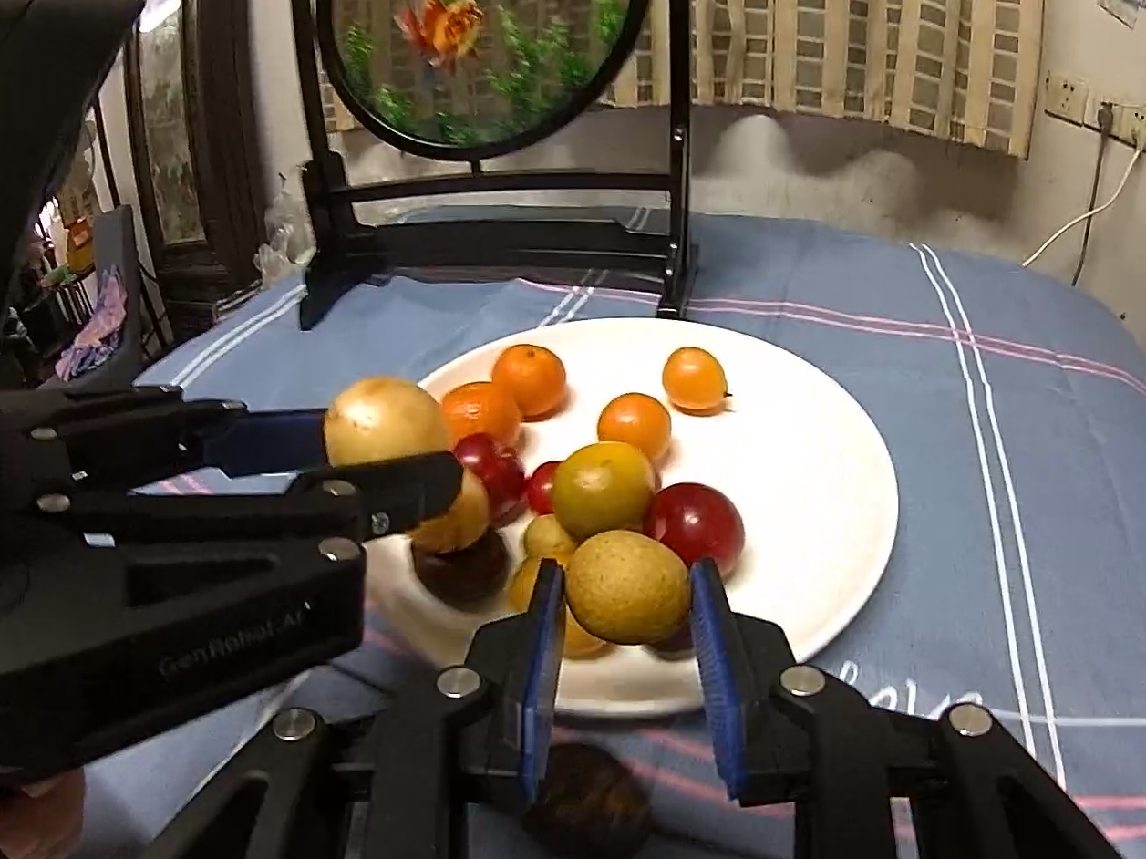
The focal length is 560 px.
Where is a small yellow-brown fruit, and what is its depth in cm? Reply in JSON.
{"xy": [626, 587], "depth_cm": 11.0}
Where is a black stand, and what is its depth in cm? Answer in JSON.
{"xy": [485, 4], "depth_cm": 32.5}
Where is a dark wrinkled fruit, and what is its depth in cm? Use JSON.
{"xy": [590, 811], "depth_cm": 13.7}
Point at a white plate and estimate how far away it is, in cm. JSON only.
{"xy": [831, 478], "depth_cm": 26.3}
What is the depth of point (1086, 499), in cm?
23.7
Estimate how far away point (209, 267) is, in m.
1.220
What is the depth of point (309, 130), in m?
0.408
